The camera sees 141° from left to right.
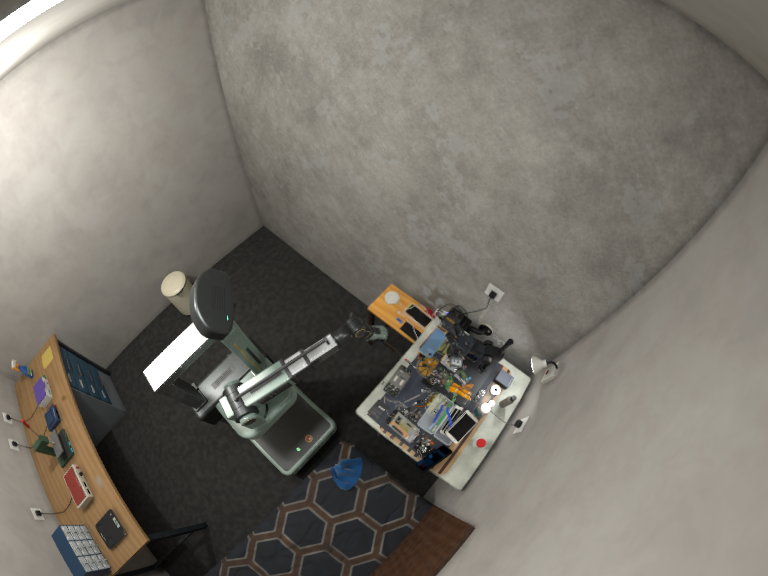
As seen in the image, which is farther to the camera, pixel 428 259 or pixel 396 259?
pixel 396 259

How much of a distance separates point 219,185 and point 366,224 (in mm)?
1455

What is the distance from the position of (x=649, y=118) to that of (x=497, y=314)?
3.801 ft

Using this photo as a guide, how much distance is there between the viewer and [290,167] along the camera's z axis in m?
1.89

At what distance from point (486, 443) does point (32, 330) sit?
3.16 metres

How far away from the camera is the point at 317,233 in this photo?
89.75 inches

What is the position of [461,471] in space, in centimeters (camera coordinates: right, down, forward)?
(36.6, 86.6, 126.9)

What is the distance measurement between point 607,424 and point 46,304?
122.55 inches

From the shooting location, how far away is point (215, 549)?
143.7cm

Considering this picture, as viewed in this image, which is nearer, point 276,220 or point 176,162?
point 176,162

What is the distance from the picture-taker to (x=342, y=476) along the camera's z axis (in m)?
1.45

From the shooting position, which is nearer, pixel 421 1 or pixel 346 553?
pixel 421 1

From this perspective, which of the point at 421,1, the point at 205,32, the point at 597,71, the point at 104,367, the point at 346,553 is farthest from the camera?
the point at 104,367

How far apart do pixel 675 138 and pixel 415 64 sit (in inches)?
33.17

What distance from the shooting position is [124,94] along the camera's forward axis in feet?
3.83

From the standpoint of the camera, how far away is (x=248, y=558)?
3.736ft

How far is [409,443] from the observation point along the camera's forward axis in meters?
1.32

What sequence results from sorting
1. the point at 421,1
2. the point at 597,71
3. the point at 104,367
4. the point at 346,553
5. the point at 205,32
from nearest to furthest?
the point at 597,71 → the point at 421,1 → the point at 346,553 → the point at 205,32 → the point at 104,367

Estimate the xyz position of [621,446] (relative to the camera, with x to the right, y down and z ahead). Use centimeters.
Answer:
(51.8, 34.6, 48.1)

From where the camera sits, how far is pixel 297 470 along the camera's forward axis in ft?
5.53

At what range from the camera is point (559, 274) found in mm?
1085

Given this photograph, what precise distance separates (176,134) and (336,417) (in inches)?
91.45

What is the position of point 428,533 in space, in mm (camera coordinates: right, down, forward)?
(197, 1089, 1078)
